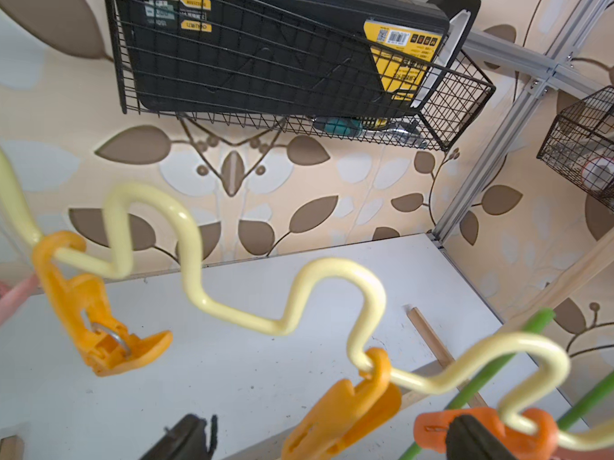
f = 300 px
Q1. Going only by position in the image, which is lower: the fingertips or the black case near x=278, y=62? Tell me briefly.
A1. In the image, the fingertips appear lower than the black case near x=278, y=62.

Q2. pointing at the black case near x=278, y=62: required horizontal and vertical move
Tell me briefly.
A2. Approximately 3.9 cm to the left and 11.1 cm up.

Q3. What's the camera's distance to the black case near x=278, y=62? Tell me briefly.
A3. 22.9 cm, roughly.

